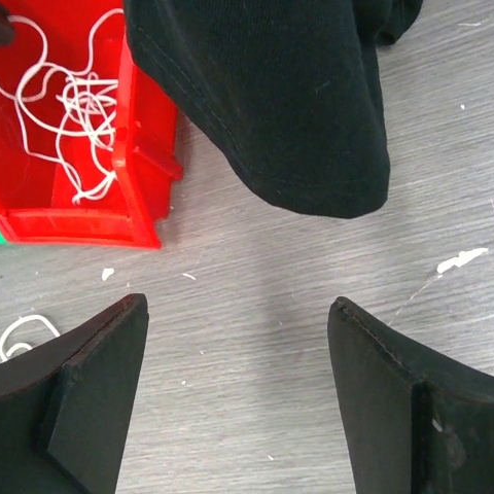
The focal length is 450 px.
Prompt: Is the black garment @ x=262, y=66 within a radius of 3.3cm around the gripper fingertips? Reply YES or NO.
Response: NO

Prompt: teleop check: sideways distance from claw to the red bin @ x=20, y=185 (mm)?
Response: 154mm left

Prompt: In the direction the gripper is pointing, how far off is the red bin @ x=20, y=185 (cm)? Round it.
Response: 15cm

